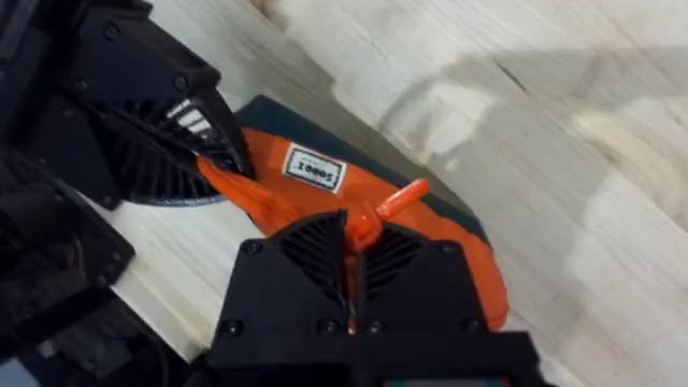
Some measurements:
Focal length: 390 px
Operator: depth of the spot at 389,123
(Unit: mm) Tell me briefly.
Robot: Maybe 320 mm.
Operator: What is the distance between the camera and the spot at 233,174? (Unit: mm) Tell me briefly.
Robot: 202 mm, roughly.
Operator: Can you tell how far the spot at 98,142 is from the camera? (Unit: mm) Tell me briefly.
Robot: About 197 mm from the camera.
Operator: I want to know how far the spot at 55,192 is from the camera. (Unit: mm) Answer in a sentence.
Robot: I'd estimate 423 mm.
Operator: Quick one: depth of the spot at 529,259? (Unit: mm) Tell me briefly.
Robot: Somewhere near 318 mm.
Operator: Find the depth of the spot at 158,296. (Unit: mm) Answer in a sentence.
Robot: I'd say 442 mm.
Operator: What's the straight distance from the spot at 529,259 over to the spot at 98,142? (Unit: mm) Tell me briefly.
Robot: ~308 mm
